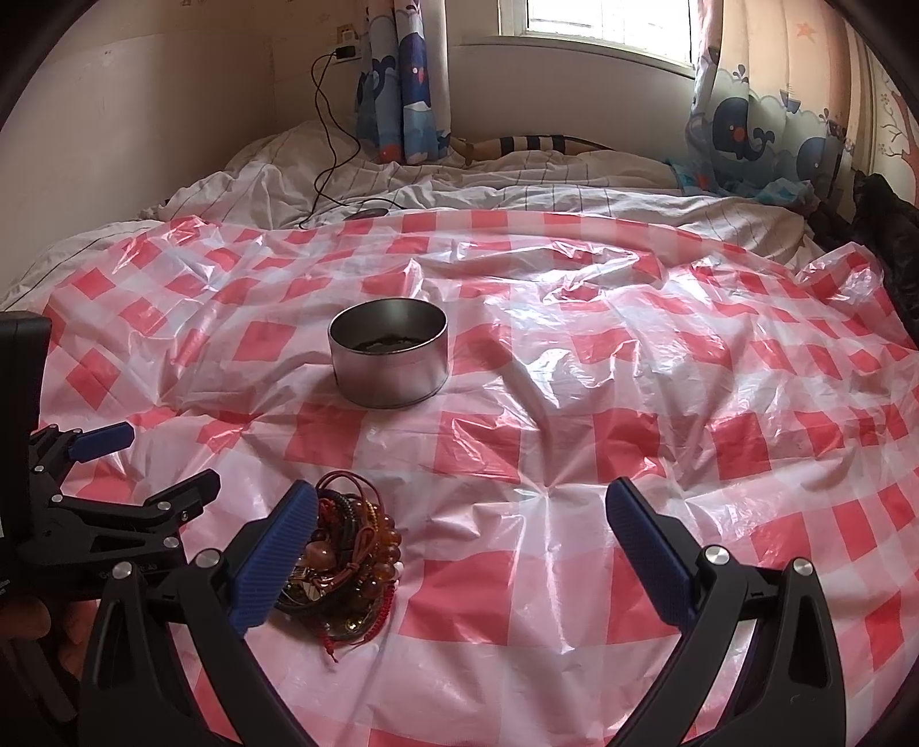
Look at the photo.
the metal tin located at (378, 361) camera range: 245 millimetres.
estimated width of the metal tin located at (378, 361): 90 millimetres.
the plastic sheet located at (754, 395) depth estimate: 241 millimetres.
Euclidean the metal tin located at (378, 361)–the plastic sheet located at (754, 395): 327 millimetres.
